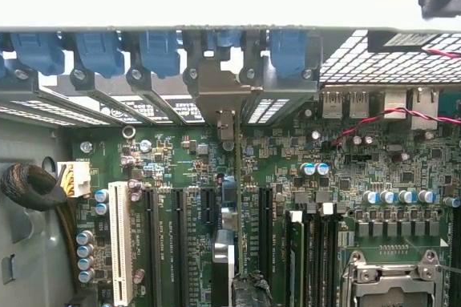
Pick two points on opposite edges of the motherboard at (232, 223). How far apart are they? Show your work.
True size ≈ 27.3 cm
Edge pixels: (77, 219), (450, 229)
Size in the image = √((450 − 77)² + (229 − 219)²) = 373 px
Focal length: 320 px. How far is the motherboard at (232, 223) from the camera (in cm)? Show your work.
Depth = focal length × true size ÷ size in the image = 320 × 27.3 ÷ 373 = 23.4 cm
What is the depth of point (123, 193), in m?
0.213
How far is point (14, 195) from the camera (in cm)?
15.9
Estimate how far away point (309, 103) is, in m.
0.211
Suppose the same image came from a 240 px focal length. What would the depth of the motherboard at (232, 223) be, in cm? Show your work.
Depth = focal length × true size ÷ size in the image = 240 × 27.3 ÷ 373 = 17.6 cm
